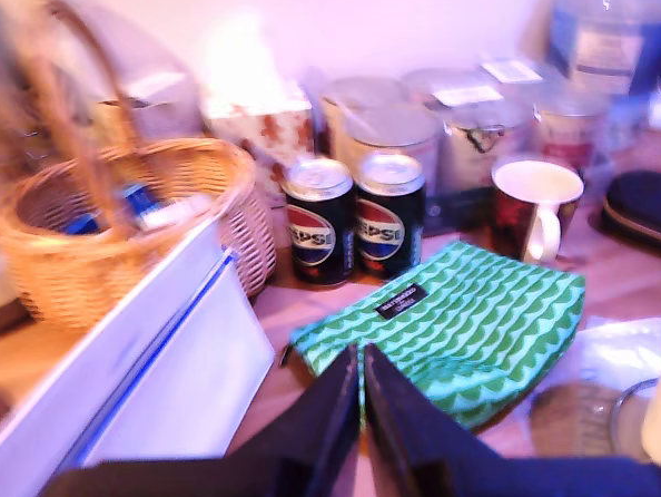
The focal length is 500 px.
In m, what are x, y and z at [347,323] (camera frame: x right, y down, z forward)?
(0.015, 0.063, 0.423)

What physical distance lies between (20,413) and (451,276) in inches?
14.04

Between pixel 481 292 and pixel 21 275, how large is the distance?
373 millimetres

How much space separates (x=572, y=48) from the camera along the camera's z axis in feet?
2.077

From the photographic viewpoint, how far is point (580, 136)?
53.0cm

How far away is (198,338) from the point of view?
321mm

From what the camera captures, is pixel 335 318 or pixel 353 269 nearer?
pixel 335 318

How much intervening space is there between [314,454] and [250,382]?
32.0 cm

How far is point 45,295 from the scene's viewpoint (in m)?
0.411

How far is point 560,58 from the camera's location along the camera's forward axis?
2.145 feet

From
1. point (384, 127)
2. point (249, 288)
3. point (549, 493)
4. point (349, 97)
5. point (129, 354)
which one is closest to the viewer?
point (549, 493)

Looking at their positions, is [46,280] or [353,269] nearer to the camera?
[46,280]

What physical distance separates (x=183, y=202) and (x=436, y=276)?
0.866ft

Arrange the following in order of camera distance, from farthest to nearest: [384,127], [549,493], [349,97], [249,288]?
[349,97], [384,127], [249,288], [549,493]

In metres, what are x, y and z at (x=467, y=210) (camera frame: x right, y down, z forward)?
(0.150, -0.042, 0.547)

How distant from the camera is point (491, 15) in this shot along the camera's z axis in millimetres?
662

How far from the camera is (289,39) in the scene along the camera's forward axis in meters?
0.604

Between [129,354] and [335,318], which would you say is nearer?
[129,354]

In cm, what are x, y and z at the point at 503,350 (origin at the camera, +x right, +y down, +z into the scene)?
(12.8, 7.6, 37.1)

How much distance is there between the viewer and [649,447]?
13.32 inches

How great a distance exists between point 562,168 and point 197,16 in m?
0.423

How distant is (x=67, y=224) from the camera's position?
0.493 meters

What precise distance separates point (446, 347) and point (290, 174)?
0.652ft
